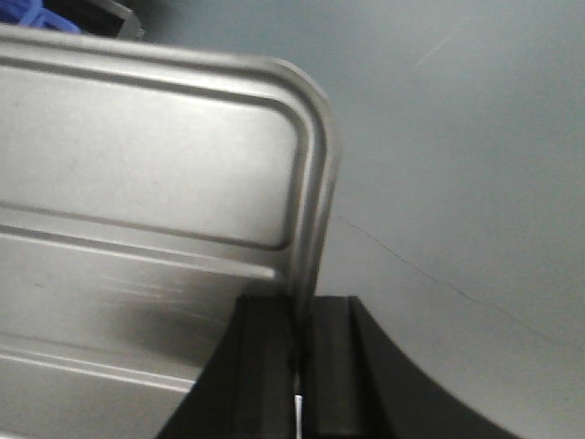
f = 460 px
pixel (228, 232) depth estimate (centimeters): 11.4
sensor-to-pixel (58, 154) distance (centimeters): 11.2
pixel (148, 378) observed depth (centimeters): 12.6
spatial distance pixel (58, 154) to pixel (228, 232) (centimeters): 4.5
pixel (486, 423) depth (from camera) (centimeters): 6.6
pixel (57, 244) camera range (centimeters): 11.6
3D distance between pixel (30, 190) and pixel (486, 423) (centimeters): 11.1
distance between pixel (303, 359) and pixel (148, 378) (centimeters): 5.2
